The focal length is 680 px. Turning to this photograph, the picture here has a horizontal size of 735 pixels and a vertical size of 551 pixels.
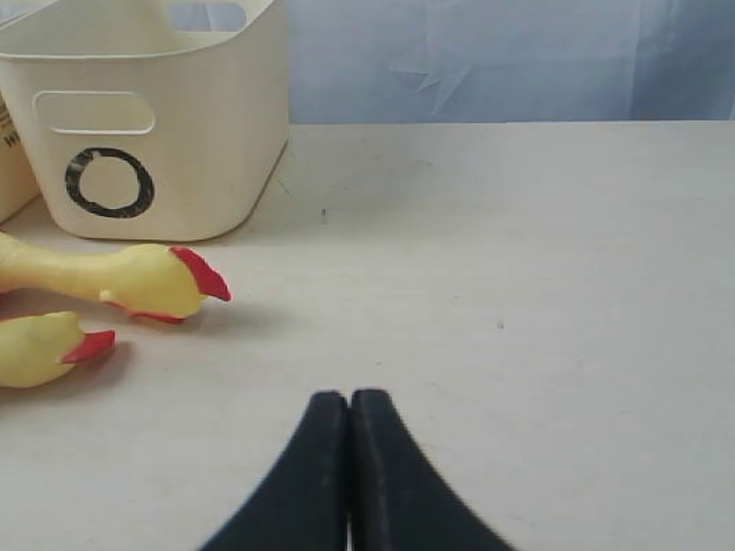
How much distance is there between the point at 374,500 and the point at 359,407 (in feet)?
0.088

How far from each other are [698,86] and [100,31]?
616 mm

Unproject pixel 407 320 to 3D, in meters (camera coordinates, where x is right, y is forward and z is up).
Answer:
(0.025, 0.425, -0.028)

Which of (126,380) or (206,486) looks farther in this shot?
(126,380)

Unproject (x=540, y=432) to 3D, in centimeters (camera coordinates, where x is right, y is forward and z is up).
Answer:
(8.7, 34.9, -7.9)

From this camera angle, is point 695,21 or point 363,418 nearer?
point 363,418

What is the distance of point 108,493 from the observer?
0.325 m

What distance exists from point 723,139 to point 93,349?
1.829 ft

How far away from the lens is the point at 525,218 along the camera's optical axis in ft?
1.710

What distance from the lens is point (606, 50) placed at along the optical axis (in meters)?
0.740

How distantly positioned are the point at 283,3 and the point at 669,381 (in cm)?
40.8

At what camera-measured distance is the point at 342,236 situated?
1.670ft

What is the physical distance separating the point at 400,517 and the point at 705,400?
0.335 metres

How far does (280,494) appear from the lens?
0.272ft

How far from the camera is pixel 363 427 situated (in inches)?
3.97

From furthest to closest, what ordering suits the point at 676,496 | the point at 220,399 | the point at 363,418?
the point at 220,399
the point at 676,496
the point at 363,418

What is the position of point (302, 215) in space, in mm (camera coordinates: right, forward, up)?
(-51, 536, 48)

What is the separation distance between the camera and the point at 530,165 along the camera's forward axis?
593mm

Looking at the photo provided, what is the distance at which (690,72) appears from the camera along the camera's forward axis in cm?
74.8

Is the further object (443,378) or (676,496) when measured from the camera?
(443,378)

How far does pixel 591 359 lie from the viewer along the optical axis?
39.1 cm

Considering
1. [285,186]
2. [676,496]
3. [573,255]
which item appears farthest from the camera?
[285,186]

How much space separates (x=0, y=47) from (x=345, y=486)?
480 mm
